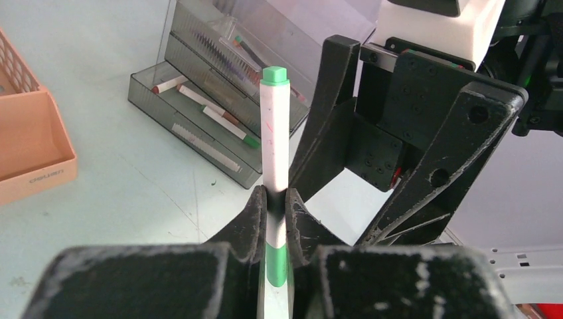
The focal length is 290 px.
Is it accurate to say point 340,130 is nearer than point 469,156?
No

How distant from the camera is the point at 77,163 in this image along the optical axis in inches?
13.02

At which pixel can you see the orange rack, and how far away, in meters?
(39, 176), 0.303 meters

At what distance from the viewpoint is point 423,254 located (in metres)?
0.03

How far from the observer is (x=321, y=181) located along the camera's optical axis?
0.20 meters

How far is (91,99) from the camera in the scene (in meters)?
0.42

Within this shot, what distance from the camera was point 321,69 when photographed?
0.17 metres

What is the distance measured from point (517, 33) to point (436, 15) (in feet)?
0.25

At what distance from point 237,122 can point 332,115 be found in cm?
35.3

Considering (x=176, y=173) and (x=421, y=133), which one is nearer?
(x=421, y=133)

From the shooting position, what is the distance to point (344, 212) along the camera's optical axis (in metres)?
0.55

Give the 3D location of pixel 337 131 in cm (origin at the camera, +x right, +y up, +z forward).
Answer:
(3.6, 1.9, 18.7)

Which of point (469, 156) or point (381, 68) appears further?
point (381, 68)

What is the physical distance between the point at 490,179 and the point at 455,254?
2.284ft

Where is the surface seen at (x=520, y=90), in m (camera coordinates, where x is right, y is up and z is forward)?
(0.099, 0.029, 0.118)

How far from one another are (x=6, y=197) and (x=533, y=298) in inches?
22.72

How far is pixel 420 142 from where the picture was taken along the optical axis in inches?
6.49

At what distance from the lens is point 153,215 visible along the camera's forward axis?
1.211ft
